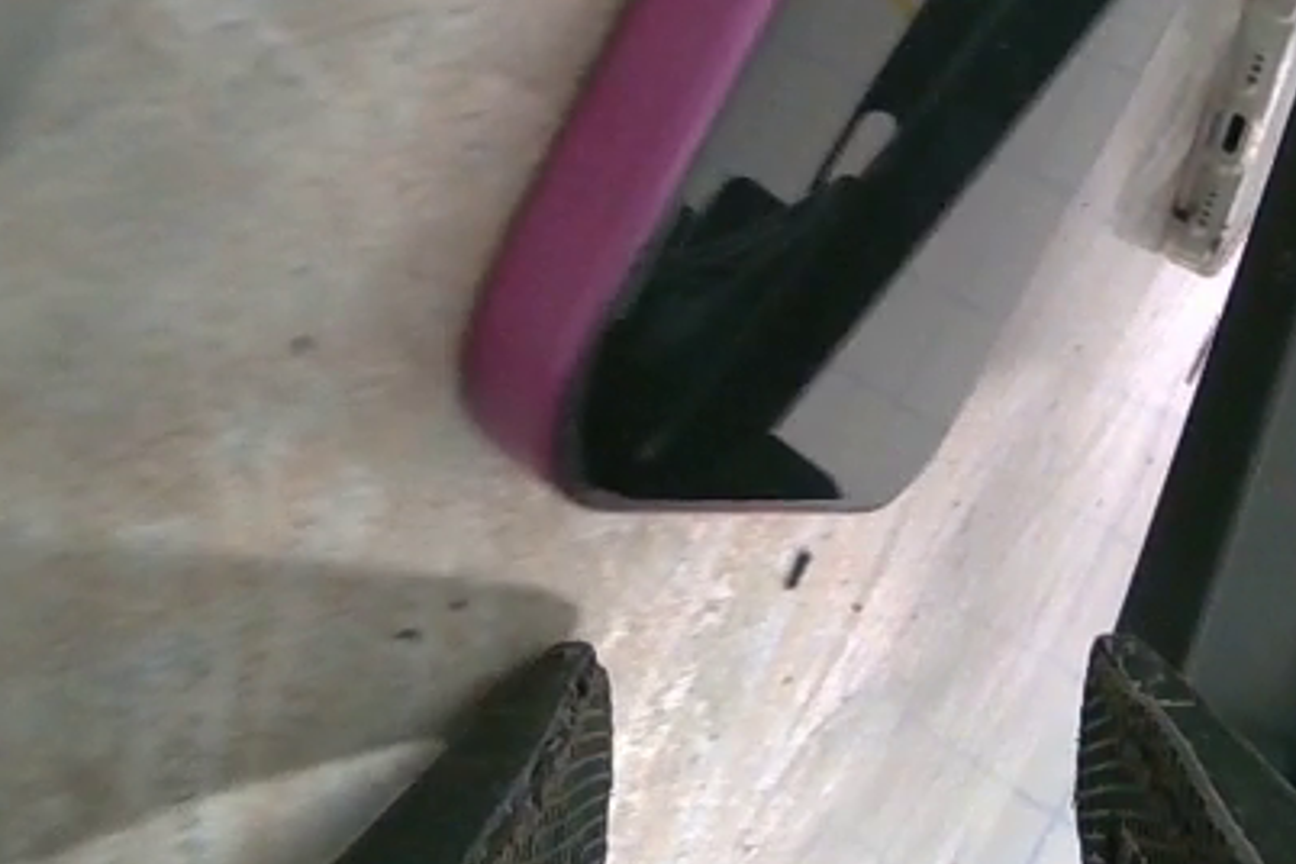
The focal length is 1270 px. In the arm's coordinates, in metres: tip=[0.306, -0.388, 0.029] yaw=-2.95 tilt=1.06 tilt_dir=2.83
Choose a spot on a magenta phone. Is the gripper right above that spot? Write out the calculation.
Magenta phone: pixel (723, 265)
Going straight down, the gripper lands at: (643, 579)
Error right in the image ≈ 0.008 m
Error up in the image ≈ 0.036 m
Image right, in the arm's axes = (cos(yaw), sin(yaw)) = (cos(-2.95), sin(-2.95)) = (-0.982, -0.190)
Image up, in the arm's axes = (-sin(yaw), cos(yaw)) = (0.190, -0.982)
Move = error right * image right + error up * image up = 0.008 * (-0.982, -0.190) + 0.036 * (0.190, -0.982) = (-0.001, -0.037) m
Target = tip + move = (0.306, -0.388) + (-0.001, -0.037) = (0.305, -0.425) m
Length of the move = sqrt((-0.001)^2 + (-0.037)^2) = 0.037 m
Lined up (within 0.02 m)? 0.037 >= 0.02, so no
